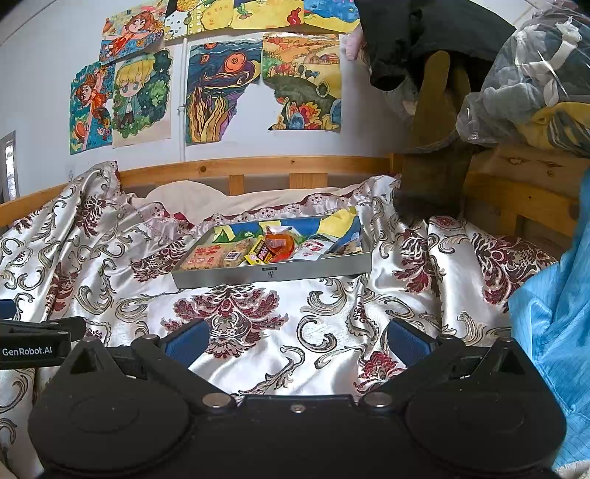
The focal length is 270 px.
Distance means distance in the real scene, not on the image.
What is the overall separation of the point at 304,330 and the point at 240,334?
0.271ft

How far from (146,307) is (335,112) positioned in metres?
0.792

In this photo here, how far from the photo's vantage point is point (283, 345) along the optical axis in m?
0.315

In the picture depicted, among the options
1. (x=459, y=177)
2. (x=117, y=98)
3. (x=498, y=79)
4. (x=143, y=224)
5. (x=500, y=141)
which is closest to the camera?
(x=498, y=79)

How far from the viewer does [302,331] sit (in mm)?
338

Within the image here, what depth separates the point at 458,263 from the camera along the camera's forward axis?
1.099 feet

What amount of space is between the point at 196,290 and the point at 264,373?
0.707 feet

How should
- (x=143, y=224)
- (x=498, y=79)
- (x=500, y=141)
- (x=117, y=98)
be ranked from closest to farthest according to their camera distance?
(x=498, y=79) → (x=500, y=141) → (x=143, y=224) → (x=117, y=98)

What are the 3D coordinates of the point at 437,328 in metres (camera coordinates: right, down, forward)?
(0.174, 0.092, 0.305)

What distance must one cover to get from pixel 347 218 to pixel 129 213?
1.964ft

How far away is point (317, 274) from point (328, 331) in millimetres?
127

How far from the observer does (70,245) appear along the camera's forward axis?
0.457 meters

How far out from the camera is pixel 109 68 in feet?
2.248

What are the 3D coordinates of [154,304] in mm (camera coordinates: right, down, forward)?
(-219, 76, 374)

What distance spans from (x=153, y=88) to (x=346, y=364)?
101.6 centimetres

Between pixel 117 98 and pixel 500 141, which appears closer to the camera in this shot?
pixel 500 141

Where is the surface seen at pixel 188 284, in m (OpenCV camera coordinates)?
(-0.196, 0.053, 0.462)

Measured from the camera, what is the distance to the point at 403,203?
49.4 centimetres

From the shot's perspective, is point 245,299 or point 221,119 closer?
point 245,299

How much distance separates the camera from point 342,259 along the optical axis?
1.422 ft

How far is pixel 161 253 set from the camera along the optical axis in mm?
569

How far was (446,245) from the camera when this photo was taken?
373 mm

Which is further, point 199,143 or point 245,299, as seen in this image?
point 199,143
